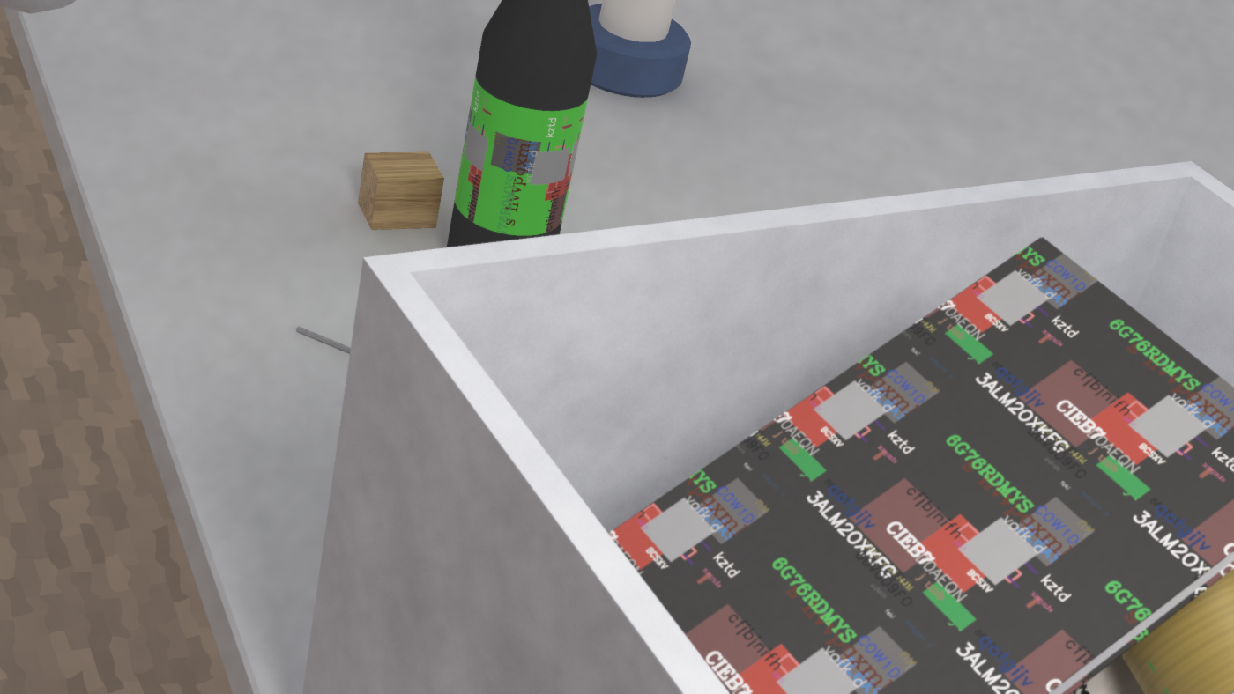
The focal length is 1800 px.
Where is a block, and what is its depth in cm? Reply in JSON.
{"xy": [400, 190], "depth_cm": 100.2}
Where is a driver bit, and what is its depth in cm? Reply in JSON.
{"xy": [323, 339], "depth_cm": 90.9}
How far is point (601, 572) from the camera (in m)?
0.468
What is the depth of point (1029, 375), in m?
0.567
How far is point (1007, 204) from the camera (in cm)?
70.0
